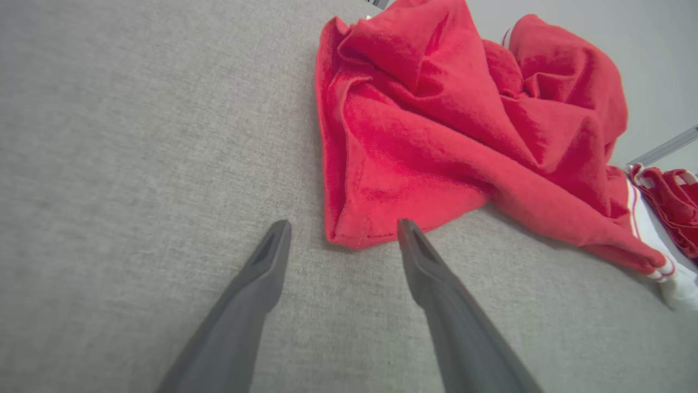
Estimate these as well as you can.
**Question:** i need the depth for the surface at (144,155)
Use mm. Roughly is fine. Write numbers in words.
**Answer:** ninety-three millimetres

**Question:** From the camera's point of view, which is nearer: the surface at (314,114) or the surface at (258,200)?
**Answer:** the surface at (258,200)

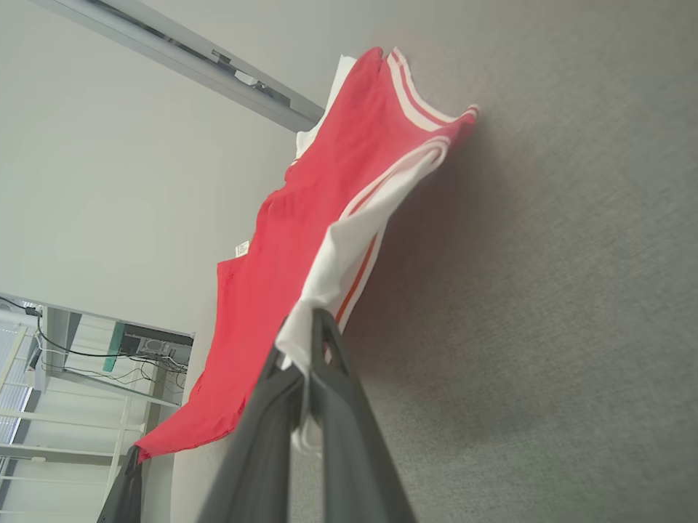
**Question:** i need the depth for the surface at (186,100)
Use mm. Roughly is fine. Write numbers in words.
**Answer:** six hundred sixty-six millimetres

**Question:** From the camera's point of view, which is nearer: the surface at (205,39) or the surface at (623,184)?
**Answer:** the surface at (623,184)

